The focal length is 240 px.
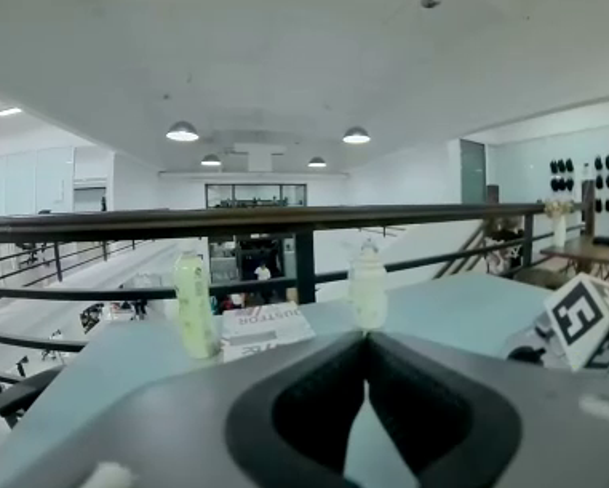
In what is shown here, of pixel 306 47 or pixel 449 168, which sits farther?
pixel 449 168

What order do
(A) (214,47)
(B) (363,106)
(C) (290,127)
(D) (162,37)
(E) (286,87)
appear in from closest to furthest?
(D) (162,37)
(A) (214,47)
(E) (286,87)
(B) (363,106)
(C) (290,127)

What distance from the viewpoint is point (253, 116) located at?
5.666m

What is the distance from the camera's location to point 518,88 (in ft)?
6.604

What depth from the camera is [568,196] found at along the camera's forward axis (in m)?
2.791

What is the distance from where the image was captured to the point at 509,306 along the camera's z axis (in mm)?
527

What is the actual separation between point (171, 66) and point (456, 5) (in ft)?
15.090

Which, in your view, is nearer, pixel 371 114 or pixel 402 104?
pixel 402 104

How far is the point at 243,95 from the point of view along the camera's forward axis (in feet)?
15.641

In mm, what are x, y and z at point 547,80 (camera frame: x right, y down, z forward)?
(2918, -1995, 1595)

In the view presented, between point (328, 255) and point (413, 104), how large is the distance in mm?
5547

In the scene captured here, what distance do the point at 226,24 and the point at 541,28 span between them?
4406 millimetres

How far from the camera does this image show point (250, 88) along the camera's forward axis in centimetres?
453.4

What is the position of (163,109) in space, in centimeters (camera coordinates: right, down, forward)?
(-328.8, -284.8, 476.5)

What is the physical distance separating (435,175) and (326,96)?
3.037 meters

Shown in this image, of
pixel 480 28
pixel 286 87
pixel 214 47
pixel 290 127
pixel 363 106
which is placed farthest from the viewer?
pixel 290 127

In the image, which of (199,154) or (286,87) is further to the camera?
(199,154)

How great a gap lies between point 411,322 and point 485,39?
437.3cm

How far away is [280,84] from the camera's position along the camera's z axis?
439.6cm

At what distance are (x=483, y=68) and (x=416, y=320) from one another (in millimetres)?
4154

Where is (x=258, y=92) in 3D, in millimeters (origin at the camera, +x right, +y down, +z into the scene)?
(-1126, -3206, 4670)

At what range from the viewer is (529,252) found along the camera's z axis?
1.148 m

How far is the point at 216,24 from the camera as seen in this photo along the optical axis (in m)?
2.679
